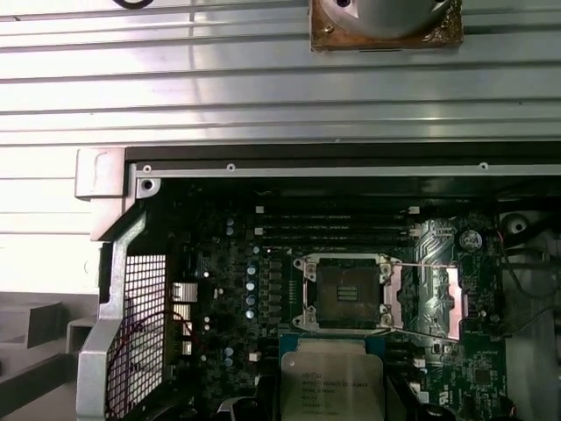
**farther from camera: pixel (160, 391) or pixel (303, 154)? Answer in a sentence.**
Pixel (160, 391) sits farther back.

**Need the farther of pixel (105, 245) and pixel (50, 323) from the camera. Answer in a sentence.**
My answer is pixel (50, 323).

**the depth at pixel (304, 240) in cm? Tell me briefly.**
Around 32.7 centimeters.

**What depth does the camera see pixel (441, 50) at in cm? Tell me briefly.**
35.4 centimeters.

